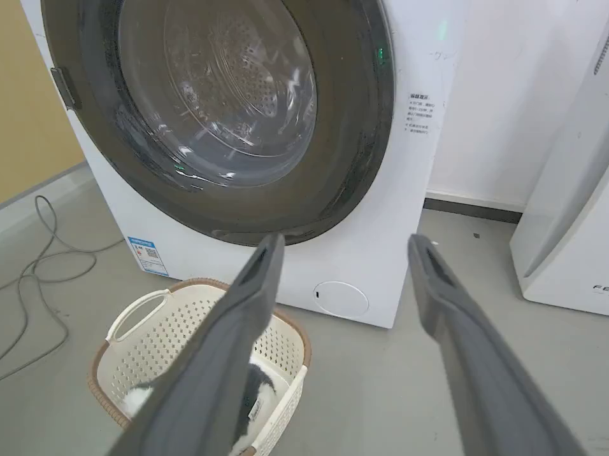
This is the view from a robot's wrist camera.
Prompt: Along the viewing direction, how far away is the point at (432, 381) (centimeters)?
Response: The point at (432, 381) lies at roughly 57.3 cm from the camera.

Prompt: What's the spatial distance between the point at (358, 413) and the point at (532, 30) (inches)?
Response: The direct distance between the point at (358, 413) and the point at (532, 30) works out to 35.2 in.

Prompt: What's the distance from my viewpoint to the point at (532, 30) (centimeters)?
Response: The camera is separated from the point at (532, 30) by 64.2 cm.

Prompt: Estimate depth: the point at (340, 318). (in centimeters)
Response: The point at (340, 318) lies at roughly 69.4 cm from the camera.

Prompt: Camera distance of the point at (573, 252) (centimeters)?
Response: Relative to the camera, the point at (573, 252) sits at a depth of 55.8 cm.

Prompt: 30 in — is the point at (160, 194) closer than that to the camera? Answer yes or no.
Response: yes

